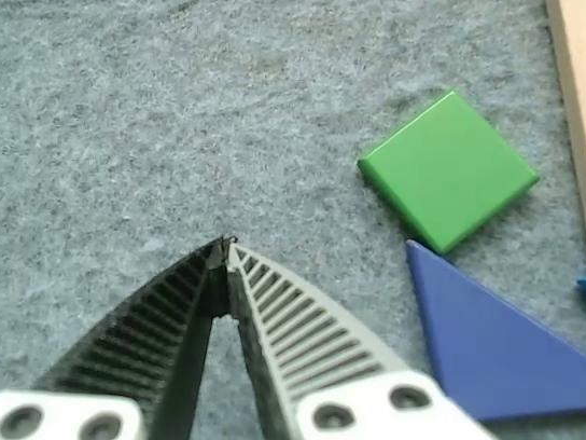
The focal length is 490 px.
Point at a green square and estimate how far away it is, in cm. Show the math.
Location: (447, 170)
Edge pixels: (404, 126), (490, 217)
Span in the image = √((490 − 404)² + (217 − 126)²) = 125 px
Real span ≈ 3.3 cm
Depth = focal length × real span ÷ span in the image = 490 × 3.3 ÷ 125 = 12.9 cm
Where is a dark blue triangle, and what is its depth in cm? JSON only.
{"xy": [500, 363], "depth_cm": 12.1}
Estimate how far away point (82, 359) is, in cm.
8.6
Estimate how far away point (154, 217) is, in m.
0.157
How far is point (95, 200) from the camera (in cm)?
16.2
